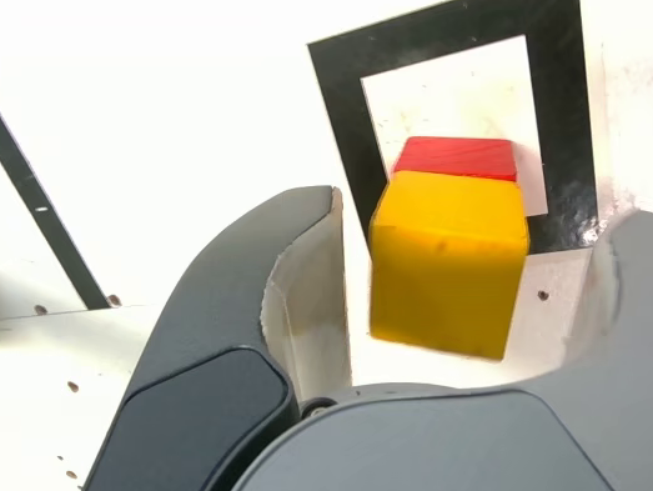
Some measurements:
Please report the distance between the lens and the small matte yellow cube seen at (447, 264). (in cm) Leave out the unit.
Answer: 13.0
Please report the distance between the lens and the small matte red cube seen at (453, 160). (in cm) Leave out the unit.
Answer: 16.9
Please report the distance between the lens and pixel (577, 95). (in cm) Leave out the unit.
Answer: 17.0
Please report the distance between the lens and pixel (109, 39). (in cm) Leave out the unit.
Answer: 21.3
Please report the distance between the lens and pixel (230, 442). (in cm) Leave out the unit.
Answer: 6.2
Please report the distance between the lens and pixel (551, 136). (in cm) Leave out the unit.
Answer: 17.9
